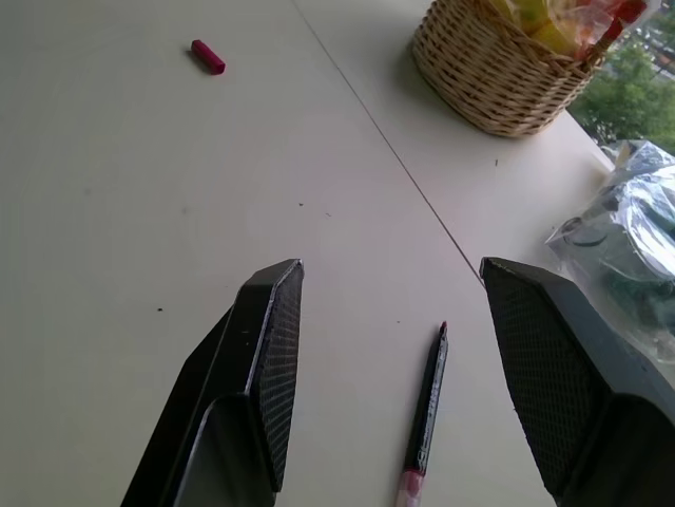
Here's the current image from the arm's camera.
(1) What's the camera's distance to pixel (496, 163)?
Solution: around 0.488 metres
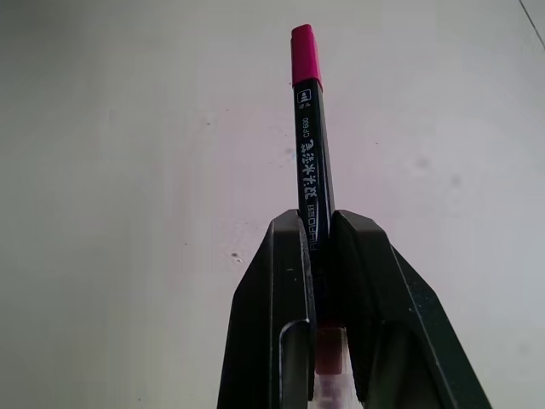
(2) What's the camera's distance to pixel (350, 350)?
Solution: around 0.073 metres
